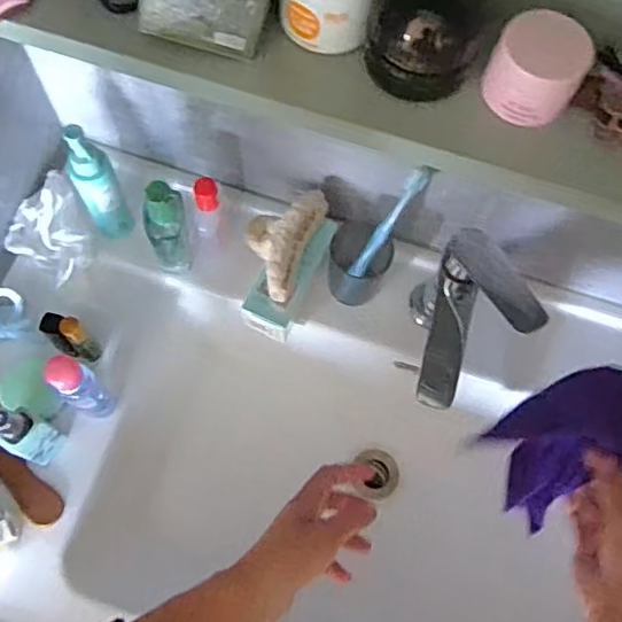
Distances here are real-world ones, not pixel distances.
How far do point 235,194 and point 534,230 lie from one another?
322 millimetres

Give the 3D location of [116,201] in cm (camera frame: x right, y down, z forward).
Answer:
(-19.8, -11.2, 66.6)

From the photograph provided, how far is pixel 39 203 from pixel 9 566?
0.357 metres

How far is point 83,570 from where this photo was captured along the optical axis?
2.038 ft

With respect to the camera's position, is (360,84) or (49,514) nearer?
(360,84)

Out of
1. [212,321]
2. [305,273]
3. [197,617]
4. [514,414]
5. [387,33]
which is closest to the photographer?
[387,33]

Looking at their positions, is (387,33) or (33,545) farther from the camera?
(33,545)

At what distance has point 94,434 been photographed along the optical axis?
2.101 ft

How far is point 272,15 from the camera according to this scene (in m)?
0.373

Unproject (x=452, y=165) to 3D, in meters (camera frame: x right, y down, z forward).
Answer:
(0.127, -0.130, 0.585)

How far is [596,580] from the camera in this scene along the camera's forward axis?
0.461 metres

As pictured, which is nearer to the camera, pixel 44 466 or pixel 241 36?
pixel 241 36

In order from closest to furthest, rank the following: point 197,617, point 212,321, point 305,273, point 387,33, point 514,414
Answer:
1. point 387,33
2. point 197,617
3. point 514,414
4. point 305,273
5. point 212,321

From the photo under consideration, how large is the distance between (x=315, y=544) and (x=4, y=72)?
50.6 centimetres

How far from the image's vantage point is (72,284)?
67.9 cm

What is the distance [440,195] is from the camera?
25.05 inches

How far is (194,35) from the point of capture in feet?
1.211

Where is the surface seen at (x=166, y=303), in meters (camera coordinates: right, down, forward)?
(-0.158, -0.008, 0.719)

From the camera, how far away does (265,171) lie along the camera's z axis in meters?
0.689

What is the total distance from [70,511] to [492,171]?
19.63 inches

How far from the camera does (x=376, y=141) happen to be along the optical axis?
598mm

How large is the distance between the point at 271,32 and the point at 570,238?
1.162 ft

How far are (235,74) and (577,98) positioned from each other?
20.5 cm
